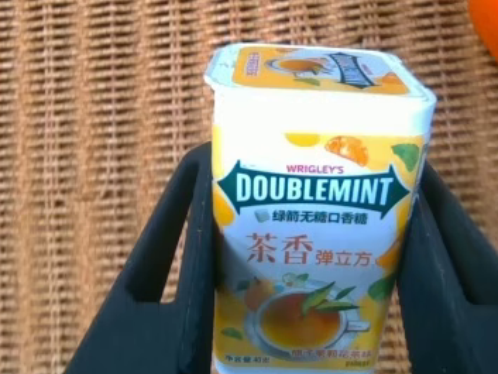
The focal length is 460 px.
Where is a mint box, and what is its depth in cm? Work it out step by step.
Location: (316, 223)
Opposite edges: (214, 212), (407, 223)
Apparent size = sqrt((407 - 214)^2 + (223 - 212)^2) = 193 px
Physical size ≈ 4.6 cm
Depth = focal length * physical size / apparent size = 460 * 4.6 / 193 = 11.0 cm
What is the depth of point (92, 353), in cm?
8.0
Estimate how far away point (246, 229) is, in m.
0.109
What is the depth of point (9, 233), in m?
0.205
